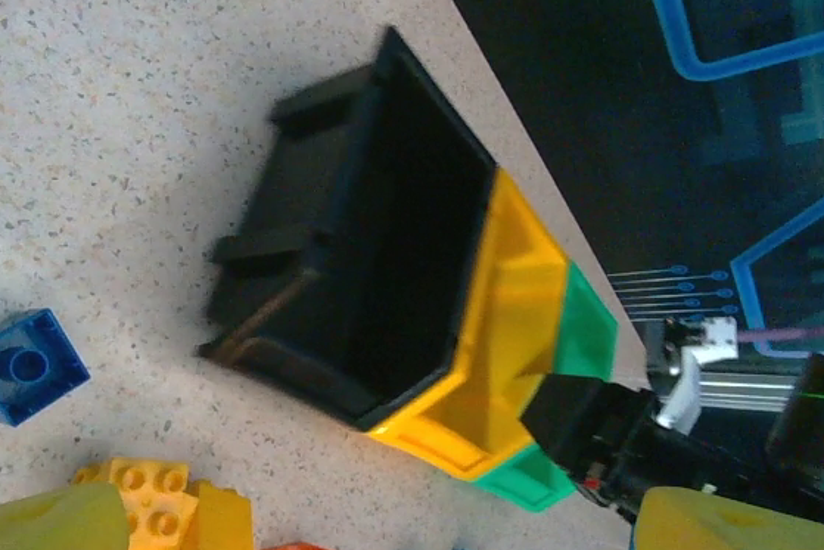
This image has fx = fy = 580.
The black bin at 339,297 has a width of 5.0 inches.
The real-world distance between the black bin at 339,297 and the blue lego at 25,366 is approximately 7.1 inches.
